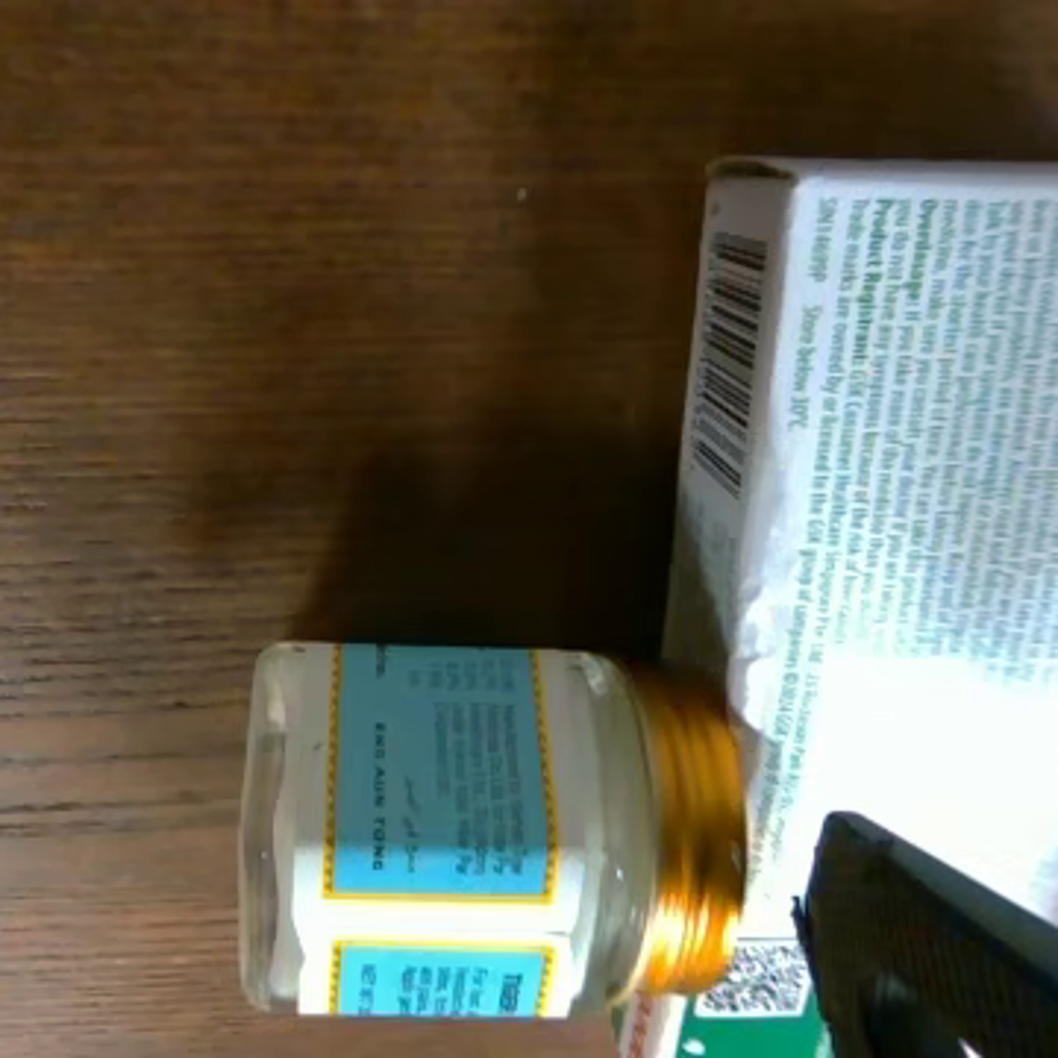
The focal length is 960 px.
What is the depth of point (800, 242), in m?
0.09
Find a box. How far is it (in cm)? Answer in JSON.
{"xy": [977, 327], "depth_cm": 9.2}
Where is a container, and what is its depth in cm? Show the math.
Pixel: (495, 871)
Edges: (242, 830), (745, 830)
Span in pixels = 745 - 242 = 503 px
Physical span: about 5.2 cm
Distance from the camera = focal length * physical span / span in pixels = 960 * 5.2 / 503 = 9.9 cm
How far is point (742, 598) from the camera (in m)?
0.10
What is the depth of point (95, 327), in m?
0.11
